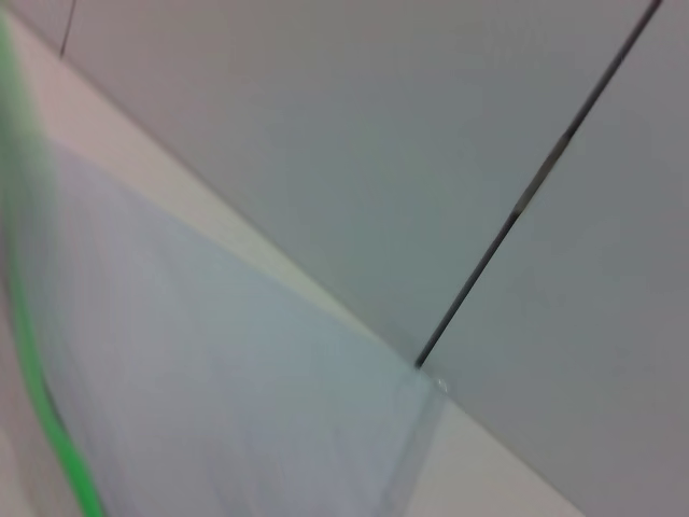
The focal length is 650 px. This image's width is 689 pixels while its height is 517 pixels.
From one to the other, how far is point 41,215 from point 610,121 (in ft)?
1.091

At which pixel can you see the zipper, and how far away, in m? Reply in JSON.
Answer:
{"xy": [43, 409], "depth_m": 0.298}

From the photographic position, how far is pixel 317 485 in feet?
1.091

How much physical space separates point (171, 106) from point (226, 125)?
0.061 m

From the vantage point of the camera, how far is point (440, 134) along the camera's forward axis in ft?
1.277

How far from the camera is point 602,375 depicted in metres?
0.368

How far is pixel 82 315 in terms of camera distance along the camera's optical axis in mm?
354

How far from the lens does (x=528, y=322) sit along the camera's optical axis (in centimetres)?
38.7

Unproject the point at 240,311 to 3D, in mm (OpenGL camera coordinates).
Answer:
(-71, -33, -416)

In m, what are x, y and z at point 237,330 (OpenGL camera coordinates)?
(-0.070, -0.043, -0.400)

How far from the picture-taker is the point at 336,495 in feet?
1.092

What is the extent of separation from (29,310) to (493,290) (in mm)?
259

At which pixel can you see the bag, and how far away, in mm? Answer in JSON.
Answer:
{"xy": [215, 377], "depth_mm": 360}

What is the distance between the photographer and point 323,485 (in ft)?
1.097

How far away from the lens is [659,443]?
1.181 feet

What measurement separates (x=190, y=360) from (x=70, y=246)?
0.107m

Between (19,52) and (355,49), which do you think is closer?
(355,49)

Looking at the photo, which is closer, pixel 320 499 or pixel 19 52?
pixel 320 499
